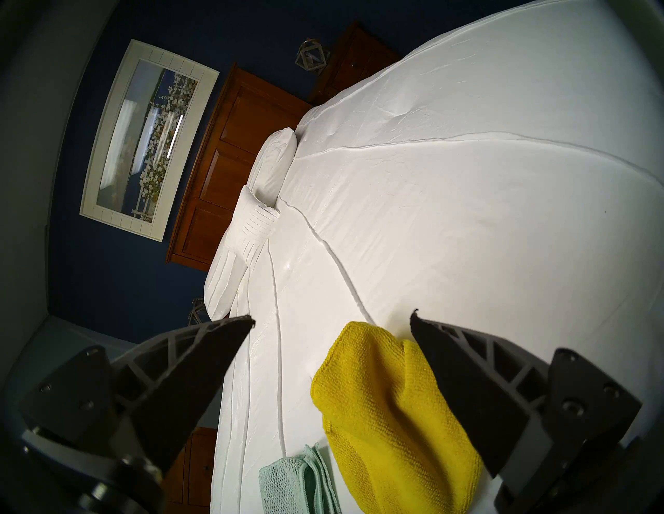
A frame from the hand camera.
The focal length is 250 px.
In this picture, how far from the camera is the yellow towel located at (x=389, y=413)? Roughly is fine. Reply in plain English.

It's roughly 15 cm from the lens.

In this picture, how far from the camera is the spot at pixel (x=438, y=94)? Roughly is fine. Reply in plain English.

It's roughly 34 cm from the lens.

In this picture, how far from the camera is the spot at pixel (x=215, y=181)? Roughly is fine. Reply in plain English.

It's roughly 192 cm from the lens.

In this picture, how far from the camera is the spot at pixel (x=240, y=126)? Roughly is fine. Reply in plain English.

It's roughly 182 cm from the lens.

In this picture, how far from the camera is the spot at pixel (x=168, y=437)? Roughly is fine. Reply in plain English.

It's roughly 6 cm from the lens.

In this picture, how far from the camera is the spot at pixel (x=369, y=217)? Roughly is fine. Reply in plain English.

It's roughly 37 cm from the lens.

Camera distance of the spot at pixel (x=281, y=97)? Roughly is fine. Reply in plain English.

About 180 cm.

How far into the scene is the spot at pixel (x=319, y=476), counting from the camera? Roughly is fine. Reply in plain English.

22 cm from the camera.

